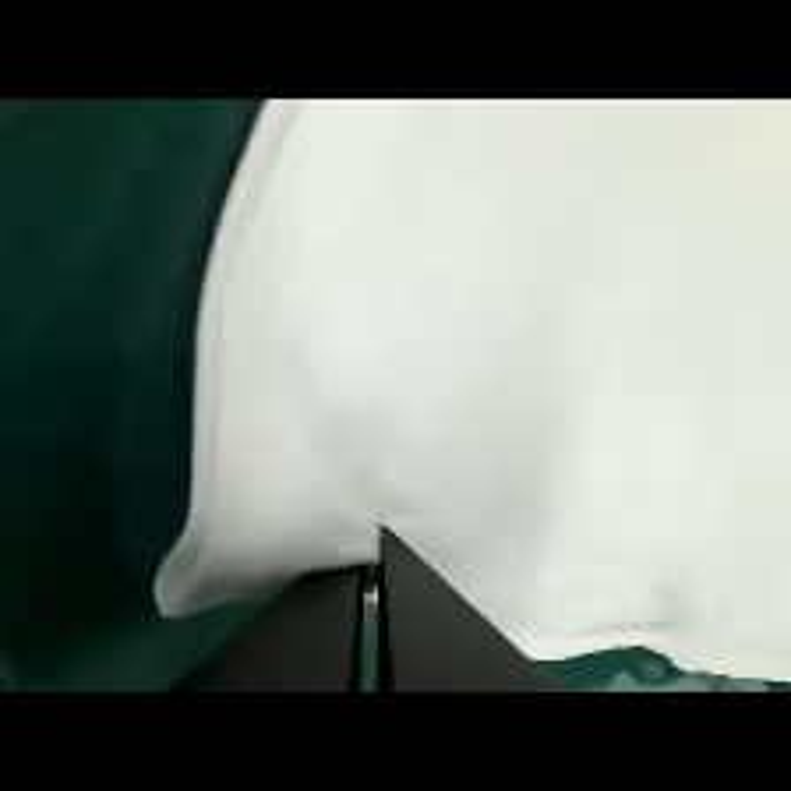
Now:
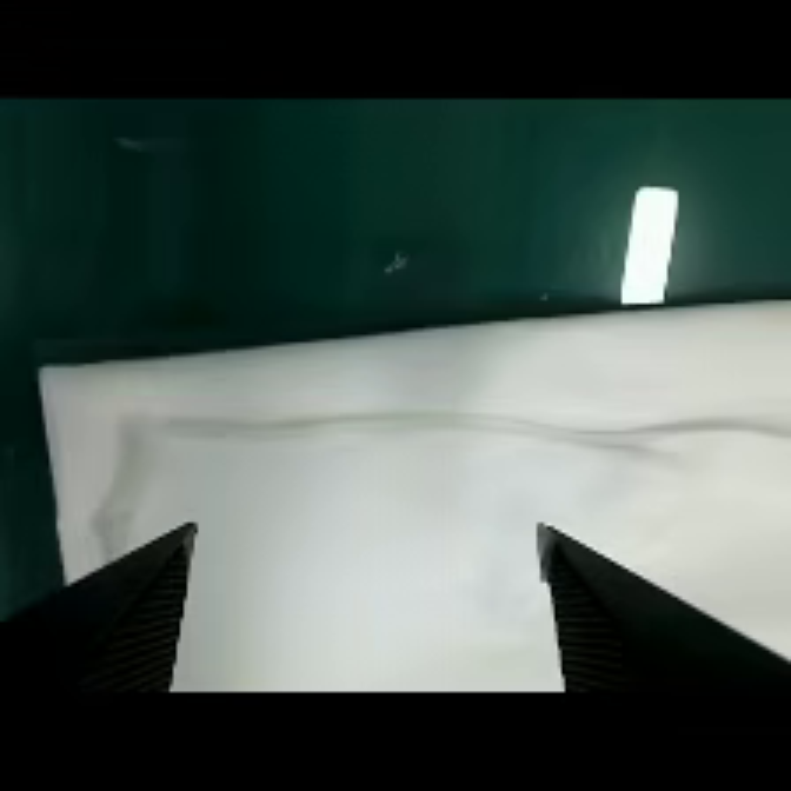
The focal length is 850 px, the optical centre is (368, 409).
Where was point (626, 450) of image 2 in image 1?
out of view
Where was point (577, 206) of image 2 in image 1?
out of view
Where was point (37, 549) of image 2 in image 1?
out of view
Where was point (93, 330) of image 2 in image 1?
out of view
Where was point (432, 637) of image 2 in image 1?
out of view
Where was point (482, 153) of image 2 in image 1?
out of view
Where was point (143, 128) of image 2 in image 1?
out of view
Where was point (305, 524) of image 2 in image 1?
out of view
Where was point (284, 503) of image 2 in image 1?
out of view
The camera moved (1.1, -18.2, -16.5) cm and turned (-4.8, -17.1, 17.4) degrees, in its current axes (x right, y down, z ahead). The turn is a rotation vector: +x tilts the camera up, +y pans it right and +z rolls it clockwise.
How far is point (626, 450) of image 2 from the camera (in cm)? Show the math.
Match in image 1: out of view, so can't triangulate
Depth: about 31.4 cm
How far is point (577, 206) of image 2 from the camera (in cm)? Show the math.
Match in image 1: out of view, so can't triangulate
Depth: about 28.1 cm
